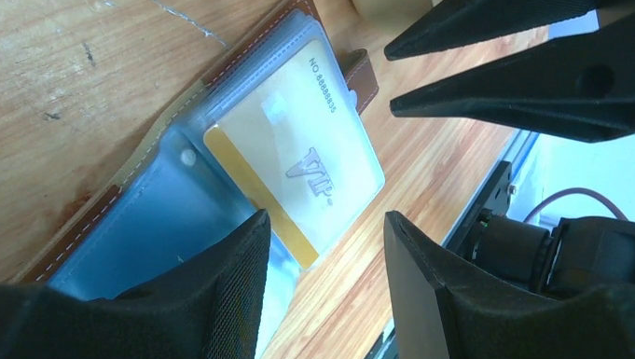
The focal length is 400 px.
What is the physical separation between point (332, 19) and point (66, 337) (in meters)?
0.16

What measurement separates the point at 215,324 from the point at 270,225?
0.06m

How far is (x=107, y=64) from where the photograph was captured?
0.361 feet

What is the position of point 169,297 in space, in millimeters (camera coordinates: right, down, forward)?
(-25, 20, 70)

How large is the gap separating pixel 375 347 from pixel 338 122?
0.630ft

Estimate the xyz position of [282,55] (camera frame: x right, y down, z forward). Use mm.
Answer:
(-11, -41, 132)

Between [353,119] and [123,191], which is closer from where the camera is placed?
[123,191]

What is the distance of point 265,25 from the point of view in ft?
0.47

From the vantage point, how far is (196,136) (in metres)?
0.12

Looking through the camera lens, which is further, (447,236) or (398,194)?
(447,236)

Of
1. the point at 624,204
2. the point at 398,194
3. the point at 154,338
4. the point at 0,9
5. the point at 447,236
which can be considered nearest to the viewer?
the point at 154,338

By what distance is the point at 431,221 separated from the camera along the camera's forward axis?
0.31 metres

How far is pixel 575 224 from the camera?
0.33 metres

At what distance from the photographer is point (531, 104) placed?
0.389 feet

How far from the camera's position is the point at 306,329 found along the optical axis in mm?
214

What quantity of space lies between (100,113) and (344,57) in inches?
4.33

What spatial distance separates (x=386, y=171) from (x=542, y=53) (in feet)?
0.46

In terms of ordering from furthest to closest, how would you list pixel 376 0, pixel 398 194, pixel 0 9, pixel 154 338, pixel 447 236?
pixel 447 236 > pixel 398 194 > pixel 376 0 > pixel 0 9 > pixel 154 338

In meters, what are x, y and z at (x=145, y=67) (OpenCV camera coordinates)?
(-0.050, -0.033, 0.118)

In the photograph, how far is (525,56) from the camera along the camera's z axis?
0.354 ft

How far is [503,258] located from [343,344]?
0.596 feet

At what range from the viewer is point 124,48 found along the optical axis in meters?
0.11

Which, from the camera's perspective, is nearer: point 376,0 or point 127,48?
point 127,48
